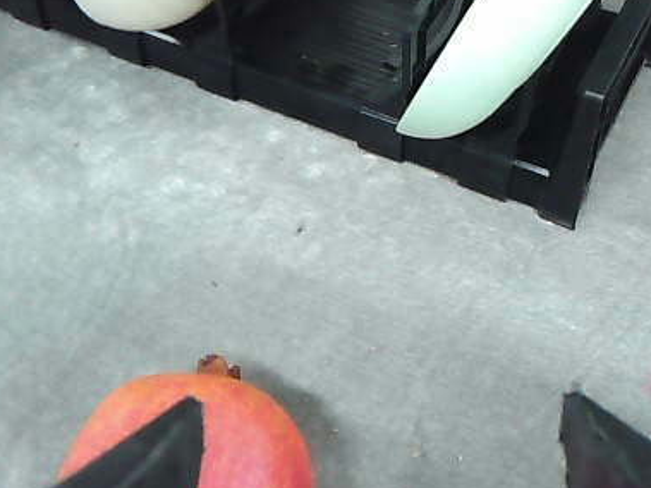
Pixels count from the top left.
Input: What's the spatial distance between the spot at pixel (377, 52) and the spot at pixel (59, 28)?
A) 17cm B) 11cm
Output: A)
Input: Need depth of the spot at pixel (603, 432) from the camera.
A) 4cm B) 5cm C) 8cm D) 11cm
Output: D)
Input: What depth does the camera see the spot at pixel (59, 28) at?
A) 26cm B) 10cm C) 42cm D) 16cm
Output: C)
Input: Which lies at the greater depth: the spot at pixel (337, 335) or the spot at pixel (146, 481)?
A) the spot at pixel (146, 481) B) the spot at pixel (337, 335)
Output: B)
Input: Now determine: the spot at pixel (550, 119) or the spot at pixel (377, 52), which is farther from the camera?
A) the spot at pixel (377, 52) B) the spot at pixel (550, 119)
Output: A)
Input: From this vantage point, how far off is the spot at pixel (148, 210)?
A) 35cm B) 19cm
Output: A)
